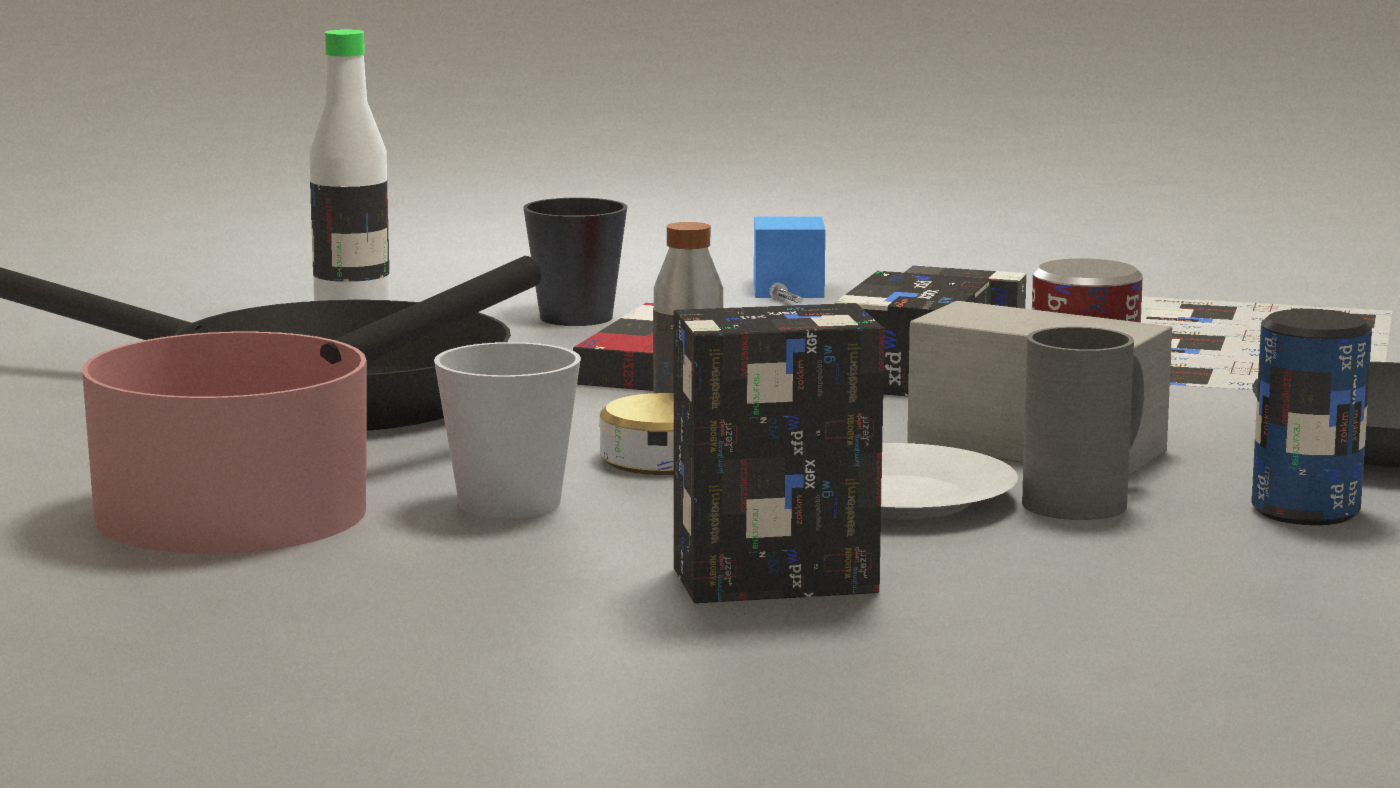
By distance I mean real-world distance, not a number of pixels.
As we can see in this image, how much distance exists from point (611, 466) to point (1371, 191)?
1.254 meters

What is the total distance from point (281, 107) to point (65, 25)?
2.972 ft

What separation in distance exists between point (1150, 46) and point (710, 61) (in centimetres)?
63.4

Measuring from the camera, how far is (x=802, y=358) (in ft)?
5.093

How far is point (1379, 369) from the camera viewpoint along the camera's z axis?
1.965m

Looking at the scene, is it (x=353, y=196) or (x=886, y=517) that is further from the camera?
(x=353, y=196)

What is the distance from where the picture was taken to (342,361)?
1.770 m

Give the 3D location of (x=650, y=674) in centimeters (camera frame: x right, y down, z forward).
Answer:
(-2.6, 14.5, 146.5)

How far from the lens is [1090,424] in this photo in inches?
67.67

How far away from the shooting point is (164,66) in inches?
146.14

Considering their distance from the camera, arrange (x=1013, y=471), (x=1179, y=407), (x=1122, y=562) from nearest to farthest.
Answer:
(x=1122, y=562), (x=1013, y=471), (x=1179, y=407)

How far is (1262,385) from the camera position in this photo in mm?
1725

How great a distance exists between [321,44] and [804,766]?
8.979ft

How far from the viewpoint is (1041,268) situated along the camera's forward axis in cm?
192.5

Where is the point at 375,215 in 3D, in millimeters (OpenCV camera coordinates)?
(-253, -139, 2211)

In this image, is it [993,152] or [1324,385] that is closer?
[1324,385]

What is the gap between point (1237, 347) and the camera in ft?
7.145
